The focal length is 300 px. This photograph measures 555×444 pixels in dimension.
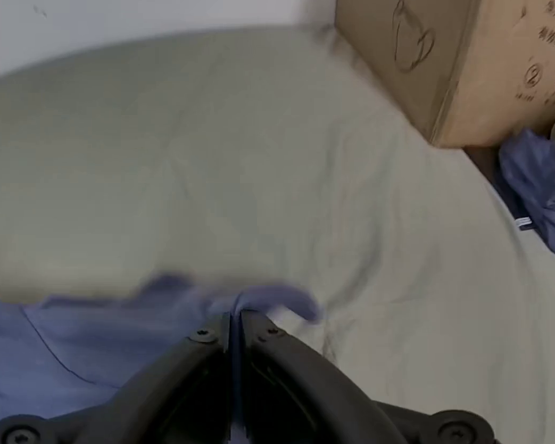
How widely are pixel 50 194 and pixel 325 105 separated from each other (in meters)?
0.444

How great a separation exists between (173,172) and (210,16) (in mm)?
651

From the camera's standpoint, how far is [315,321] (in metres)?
0.259

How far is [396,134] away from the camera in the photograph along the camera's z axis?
1.407 ft

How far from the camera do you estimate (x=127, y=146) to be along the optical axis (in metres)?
0.393

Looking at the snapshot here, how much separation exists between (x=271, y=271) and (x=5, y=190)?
1.371 ft

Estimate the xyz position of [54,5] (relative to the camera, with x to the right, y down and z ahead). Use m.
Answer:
(-0.668, -0.648, 0.578)

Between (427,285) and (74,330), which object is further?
(427,285)

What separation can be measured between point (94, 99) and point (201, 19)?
455 mm

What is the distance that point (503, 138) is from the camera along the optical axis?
412 millimetres

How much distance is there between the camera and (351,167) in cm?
37.8

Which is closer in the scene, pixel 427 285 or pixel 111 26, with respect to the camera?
pixel 427 285

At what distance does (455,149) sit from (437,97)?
0.087m

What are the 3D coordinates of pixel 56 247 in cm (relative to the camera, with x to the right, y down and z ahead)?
(-25.2, 3.7, 28.6)

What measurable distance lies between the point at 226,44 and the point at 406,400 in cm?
75.8

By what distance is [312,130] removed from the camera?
1.394 feet

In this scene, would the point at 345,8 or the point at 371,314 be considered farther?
the point at 345,8

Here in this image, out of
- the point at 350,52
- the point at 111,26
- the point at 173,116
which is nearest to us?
the point at 173,116

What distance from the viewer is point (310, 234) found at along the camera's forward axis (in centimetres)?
31.4

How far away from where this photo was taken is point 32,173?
35.6 cm

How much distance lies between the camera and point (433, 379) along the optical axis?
0.225 metres

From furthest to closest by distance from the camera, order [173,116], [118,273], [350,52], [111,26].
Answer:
[111,26]
[350,52]
[173,116]
[118,273]

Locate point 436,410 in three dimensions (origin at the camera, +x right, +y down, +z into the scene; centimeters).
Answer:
(13.9, 16.3, 20.8)
